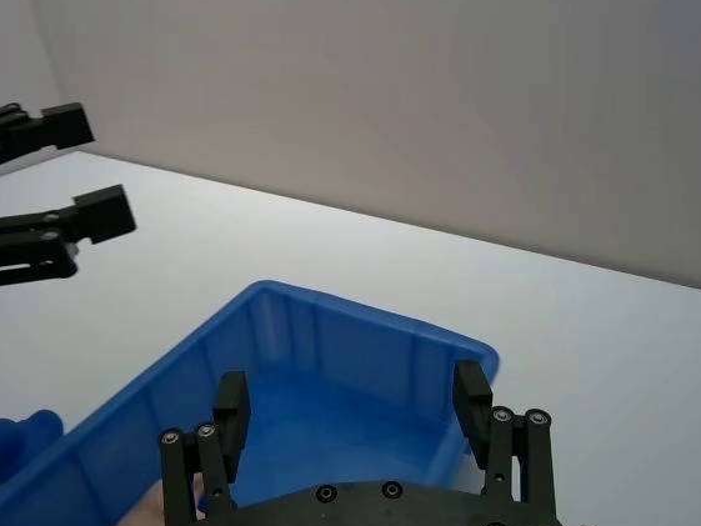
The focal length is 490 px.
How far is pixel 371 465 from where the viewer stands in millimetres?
302

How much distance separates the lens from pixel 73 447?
23.8 centimetres

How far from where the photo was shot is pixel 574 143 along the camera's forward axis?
44.0 cm

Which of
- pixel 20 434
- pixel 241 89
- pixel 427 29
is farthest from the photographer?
pixel 241 89

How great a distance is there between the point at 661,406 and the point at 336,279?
273 mm

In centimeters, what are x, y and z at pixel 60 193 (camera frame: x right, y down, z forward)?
(-40.2, -9.7, 66.6)

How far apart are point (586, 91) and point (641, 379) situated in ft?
0.775

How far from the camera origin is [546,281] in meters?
0.447

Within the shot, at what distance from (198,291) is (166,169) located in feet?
1.052

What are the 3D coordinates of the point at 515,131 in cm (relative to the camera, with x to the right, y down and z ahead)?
(15.4, -12.3, 46.0)

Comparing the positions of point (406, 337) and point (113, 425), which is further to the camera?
point (406, 337)

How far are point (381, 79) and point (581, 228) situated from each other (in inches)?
9.54

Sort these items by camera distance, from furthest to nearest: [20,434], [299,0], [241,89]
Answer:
1. [241,89]
2. [299,0]
3. [20,434]

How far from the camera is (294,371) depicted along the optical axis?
365 mm

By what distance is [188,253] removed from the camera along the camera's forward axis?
52.3 centimetres

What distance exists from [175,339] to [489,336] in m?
0.261

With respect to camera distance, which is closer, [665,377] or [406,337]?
[406,337]

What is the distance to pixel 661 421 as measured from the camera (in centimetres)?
32.5

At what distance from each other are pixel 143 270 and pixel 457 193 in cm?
33.7

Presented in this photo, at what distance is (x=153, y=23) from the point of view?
1.928ft

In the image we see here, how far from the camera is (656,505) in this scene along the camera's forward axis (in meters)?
0.280

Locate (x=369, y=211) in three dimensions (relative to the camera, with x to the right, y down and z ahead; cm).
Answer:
(2.2, -6.0, 58.0)

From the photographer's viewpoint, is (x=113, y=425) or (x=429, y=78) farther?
(x=429, y=78)
